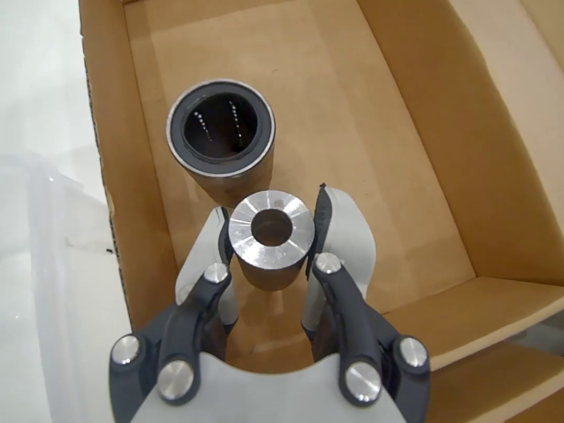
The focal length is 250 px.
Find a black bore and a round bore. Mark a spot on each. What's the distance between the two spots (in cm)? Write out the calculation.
Black bore: pixel (221, 139), depth ≈ 14.2 cm
Round bore: pixel (271, 255), depth ≈ 10.3 cm
Difference in the image plane ≈ 6.5 cm
Depth difference = 14.2 − 10.3 = 3.9 cm
Distance = √(difference in the image plane² + depth difference²) = √(6.5² + 3.9²) = 7.6 cm
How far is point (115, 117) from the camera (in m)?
0.14
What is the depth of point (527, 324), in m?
0.10
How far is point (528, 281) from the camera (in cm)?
13.5
